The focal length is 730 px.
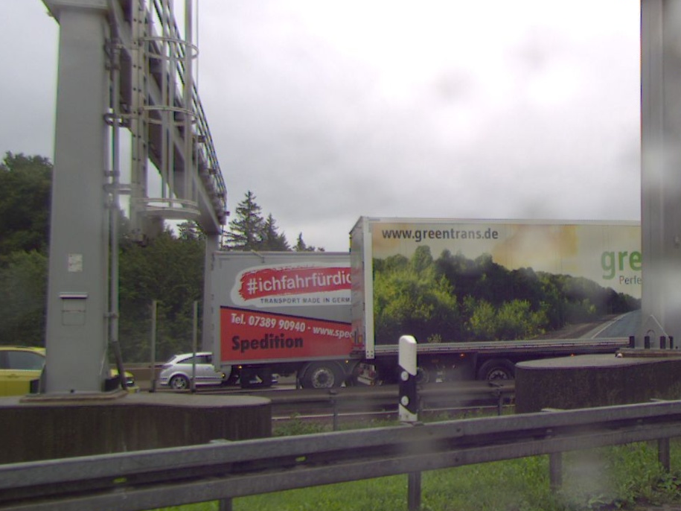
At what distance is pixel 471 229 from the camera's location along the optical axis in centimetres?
1606

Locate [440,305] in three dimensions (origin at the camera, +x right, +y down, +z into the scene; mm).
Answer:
(2206, 1033, 15841)

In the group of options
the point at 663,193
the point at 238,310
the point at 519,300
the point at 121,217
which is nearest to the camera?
the point at 663,193

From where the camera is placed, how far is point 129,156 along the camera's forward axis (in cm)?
969

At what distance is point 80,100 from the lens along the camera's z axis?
965 centimetres

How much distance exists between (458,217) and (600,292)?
3.76 metres

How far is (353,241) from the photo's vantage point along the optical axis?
51.8ft

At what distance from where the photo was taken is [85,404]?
8930 mm

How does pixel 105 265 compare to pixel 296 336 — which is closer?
pixel 105 265

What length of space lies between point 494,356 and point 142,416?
29.3 feet

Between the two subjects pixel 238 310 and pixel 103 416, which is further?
pixel 238 310

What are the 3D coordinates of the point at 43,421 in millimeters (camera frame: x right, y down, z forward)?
(-3290, 1825, 8900)

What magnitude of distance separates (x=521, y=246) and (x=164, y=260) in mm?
71945

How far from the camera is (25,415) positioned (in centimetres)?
886

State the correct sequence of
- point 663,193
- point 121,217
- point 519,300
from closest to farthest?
1. point 663,193
2. point 121,217
3. point 519,300

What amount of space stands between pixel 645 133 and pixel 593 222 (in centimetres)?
773

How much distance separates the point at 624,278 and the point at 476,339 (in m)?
3.87

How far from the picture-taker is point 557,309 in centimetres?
1608

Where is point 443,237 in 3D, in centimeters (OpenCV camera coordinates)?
(227, -36, 1597)

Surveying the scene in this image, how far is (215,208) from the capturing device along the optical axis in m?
29.7

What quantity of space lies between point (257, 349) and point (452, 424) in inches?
373

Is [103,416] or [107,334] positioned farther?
[107,334]

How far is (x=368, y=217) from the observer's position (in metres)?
15.9
